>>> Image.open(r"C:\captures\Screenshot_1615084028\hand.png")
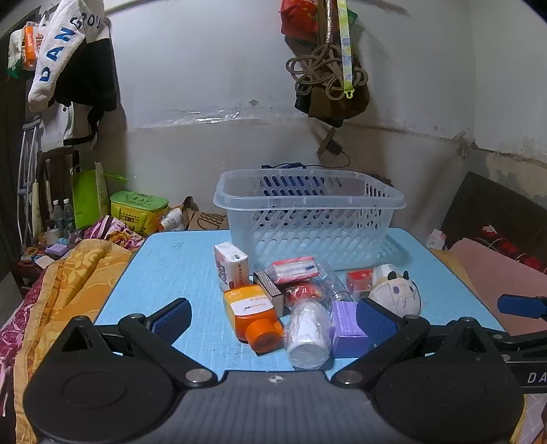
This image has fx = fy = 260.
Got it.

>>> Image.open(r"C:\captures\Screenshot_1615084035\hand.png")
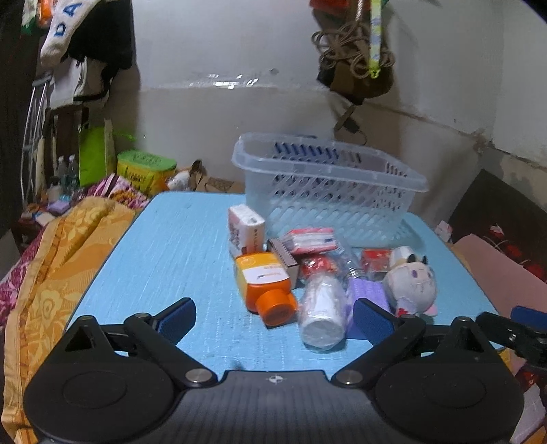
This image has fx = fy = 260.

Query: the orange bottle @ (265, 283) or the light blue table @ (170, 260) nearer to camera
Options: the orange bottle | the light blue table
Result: the orange bottle
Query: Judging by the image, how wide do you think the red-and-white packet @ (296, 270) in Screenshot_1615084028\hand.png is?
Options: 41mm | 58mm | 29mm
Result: 29mm
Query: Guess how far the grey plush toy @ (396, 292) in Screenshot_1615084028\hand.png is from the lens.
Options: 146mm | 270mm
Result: 270mm
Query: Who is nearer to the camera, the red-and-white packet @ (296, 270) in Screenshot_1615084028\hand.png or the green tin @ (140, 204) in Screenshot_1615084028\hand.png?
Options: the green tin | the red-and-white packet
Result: the red-and-white packet
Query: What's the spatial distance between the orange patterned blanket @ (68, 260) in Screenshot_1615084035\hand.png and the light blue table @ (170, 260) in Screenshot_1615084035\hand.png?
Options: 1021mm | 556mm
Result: 556mm
